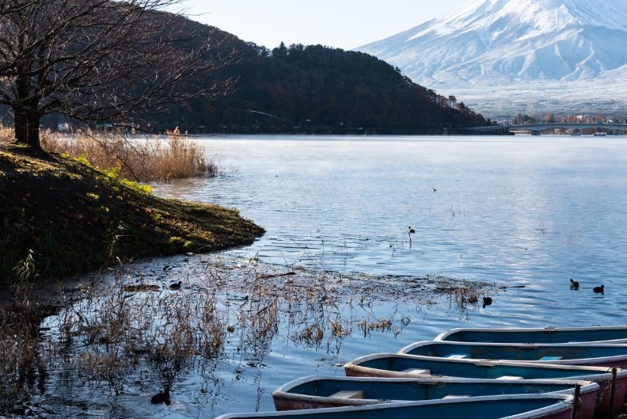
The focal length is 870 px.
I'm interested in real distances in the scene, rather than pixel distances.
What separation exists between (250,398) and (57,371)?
9.04 feet

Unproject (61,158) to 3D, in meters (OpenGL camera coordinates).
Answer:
(-6.47, 1.32, -22.96)

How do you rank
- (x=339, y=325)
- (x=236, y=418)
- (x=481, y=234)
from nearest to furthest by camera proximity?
(x=236, y=418)
(x=339, y=325)
(x=481, y=234)

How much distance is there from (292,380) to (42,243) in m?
8.58

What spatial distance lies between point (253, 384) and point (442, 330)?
419cm

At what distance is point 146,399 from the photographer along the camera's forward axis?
36.1 feet

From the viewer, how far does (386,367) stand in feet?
36.3

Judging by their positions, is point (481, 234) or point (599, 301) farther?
point (481, 234)

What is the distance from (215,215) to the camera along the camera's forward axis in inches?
1011

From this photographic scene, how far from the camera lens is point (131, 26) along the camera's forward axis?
20752 mm

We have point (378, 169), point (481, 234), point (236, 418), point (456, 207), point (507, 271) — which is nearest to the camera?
point (236, 418)

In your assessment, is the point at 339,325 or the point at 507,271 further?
the point at 507,271

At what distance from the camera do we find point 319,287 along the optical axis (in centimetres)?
1748

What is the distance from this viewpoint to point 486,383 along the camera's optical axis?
386 inches

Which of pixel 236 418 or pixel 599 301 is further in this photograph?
pixel 599 301

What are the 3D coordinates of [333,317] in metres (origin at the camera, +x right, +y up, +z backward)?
(0.36, -1.86, -15.25)

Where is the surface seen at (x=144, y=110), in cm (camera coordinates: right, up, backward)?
(-435, 256, -2281)

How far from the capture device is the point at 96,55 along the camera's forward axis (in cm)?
1997

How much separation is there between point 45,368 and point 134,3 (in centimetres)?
1086

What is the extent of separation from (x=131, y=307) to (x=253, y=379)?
3.63m

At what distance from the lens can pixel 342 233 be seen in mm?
26886

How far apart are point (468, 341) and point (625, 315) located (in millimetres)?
4993

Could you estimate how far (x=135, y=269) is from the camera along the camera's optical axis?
61.5ft
